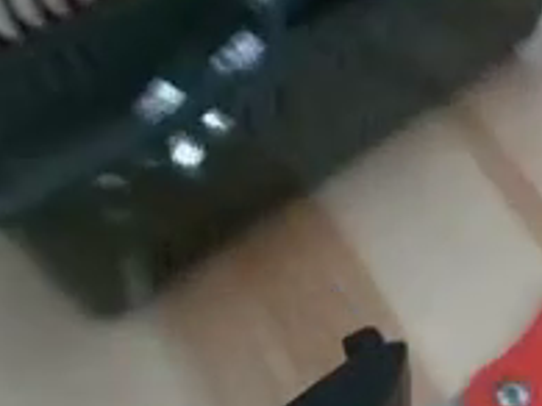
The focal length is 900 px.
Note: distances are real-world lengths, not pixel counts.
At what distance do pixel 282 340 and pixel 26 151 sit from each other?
0.262 ft

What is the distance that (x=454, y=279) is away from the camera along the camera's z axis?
0.185 m

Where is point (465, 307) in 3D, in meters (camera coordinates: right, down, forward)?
(0.039, 0.021, 0.180)

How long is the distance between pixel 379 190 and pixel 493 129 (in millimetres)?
33

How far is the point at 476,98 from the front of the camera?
0.720 ft

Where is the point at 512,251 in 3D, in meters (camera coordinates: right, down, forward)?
(0.051, 0.010, 0.187)

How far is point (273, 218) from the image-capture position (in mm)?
202

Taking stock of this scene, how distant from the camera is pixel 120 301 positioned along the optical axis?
0.609ft

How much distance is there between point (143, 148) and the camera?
0.154 meters

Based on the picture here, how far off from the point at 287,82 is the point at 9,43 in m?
0.098

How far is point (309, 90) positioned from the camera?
17.4 centimetres

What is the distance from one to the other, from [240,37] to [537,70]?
0.076 m

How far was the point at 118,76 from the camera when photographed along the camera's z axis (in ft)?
0.775

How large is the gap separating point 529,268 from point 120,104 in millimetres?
106

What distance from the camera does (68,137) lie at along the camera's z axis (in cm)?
22.5

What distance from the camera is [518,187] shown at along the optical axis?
0.651ft

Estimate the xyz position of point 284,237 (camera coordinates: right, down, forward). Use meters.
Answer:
(0.004, 0.007, 0.198)
